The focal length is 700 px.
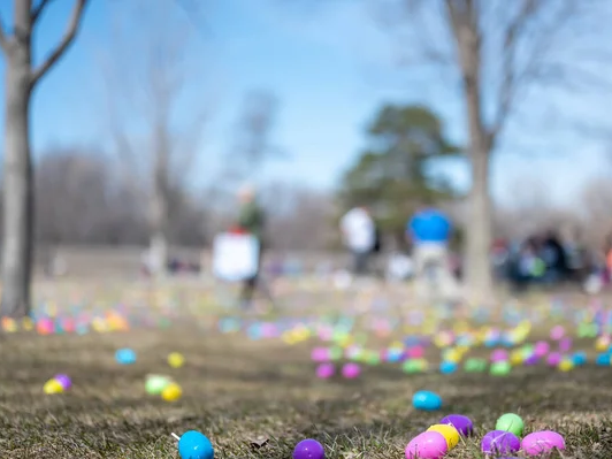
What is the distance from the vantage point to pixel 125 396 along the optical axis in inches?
148

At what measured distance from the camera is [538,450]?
79.9 inches

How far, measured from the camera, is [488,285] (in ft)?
38.4

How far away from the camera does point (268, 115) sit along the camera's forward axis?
3343 centimetres

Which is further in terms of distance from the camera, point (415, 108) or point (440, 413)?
point (415, 108)

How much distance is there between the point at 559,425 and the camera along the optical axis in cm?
249

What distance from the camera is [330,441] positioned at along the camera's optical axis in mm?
2483

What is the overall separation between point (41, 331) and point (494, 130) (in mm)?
8554

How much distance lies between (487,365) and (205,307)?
6004mm

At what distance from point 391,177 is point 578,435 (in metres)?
36.4

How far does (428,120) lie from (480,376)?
34.9 meters

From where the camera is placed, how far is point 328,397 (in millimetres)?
3917

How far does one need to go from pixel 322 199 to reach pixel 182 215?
27890 mm

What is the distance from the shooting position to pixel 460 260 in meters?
33.9

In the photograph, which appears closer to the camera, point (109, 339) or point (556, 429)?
point (556, 429)

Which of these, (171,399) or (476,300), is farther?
(476,300)

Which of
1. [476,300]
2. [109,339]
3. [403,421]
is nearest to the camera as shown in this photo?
[403,421]

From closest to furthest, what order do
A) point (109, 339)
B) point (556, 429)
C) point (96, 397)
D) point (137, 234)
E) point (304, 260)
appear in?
point (556, 429), point (96, 397), point (109, 339), point (304, 260), point (137, 234)

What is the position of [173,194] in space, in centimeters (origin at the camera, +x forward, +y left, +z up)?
(2690, 511, 133)

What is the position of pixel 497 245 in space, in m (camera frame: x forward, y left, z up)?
(23.20, -6.39, -0.54)

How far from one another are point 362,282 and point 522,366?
10.9m

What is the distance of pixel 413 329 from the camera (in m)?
7.69

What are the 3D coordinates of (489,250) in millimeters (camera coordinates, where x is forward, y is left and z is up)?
(11975, -3162, -357)
